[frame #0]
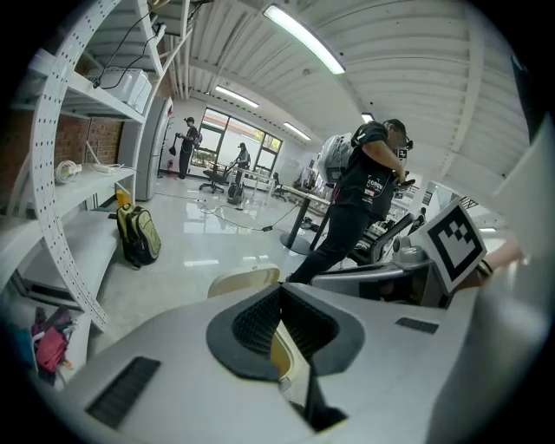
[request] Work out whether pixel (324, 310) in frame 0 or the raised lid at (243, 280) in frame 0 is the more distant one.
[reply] the raised lid at (243, 280) in frame 0
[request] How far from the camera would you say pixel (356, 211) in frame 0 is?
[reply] 70 centimetres
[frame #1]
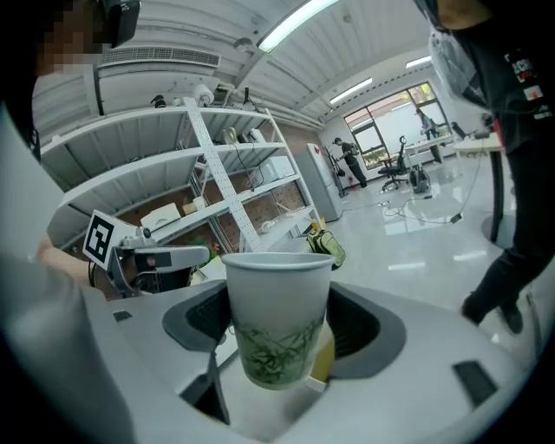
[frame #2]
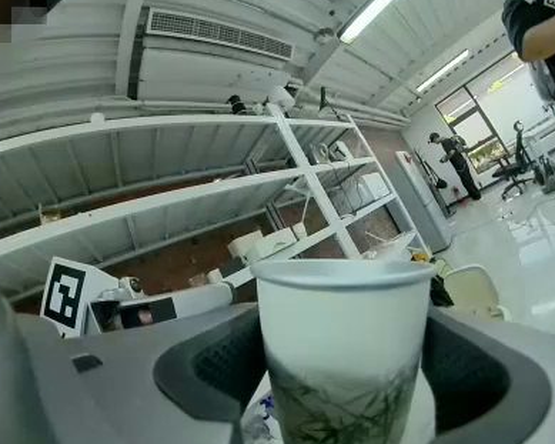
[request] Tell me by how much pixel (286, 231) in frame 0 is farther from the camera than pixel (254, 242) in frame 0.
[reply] 67 centimetres
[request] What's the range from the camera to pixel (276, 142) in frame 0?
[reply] 492 centimetres
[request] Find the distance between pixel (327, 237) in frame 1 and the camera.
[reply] 127 centimetres
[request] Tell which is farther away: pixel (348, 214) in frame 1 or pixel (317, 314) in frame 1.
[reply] pixel (348, 214) in frame 1
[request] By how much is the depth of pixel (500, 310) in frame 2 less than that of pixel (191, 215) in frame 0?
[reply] 107 centimetres
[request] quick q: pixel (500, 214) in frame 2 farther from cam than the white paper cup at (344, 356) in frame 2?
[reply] yes
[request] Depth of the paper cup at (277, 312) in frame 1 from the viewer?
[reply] 6 centimetres
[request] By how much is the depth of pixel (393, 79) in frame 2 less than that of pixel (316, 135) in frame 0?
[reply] 83 centimetres
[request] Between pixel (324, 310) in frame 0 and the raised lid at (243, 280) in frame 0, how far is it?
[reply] 23 centimetres
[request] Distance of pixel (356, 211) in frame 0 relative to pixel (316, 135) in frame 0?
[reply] 426 centimetres
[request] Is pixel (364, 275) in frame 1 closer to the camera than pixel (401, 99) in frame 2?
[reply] yes
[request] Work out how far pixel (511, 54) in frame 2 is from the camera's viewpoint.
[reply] 198 centimetres
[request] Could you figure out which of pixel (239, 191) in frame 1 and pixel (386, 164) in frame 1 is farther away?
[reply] pixel (386, 164) in frame 1
